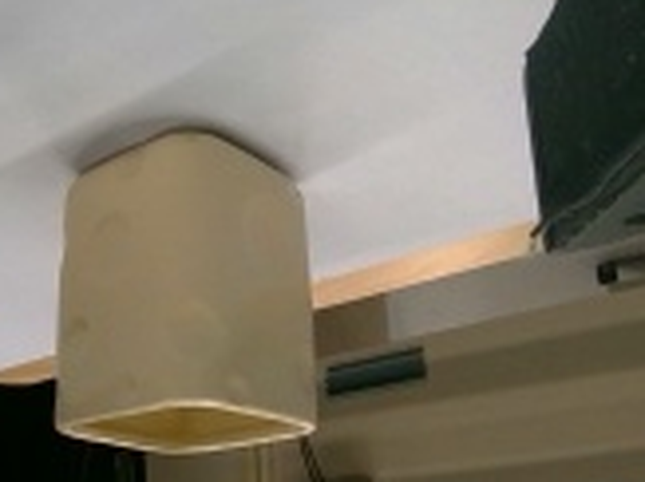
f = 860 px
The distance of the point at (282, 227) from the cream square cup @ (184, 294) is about 0.061 metres.
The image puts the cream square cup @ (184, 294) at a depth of 0.293 metres.
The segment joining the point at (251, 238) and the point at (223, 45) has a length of 0.074 metres.
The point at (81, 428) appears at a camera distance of 0.319 metres.
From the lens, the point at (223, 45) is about 0.283 metres away.
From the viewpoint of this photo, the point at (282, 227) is 0.339 metres away.
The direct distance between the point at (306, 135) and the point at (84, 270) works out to 0.101 metres.
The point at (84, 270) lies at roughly 0.321 metres from the camera.
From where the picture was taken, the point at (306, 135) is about 0.341 metres away.
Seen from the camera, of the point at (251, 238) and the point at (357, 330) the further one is the point at (357, 330).
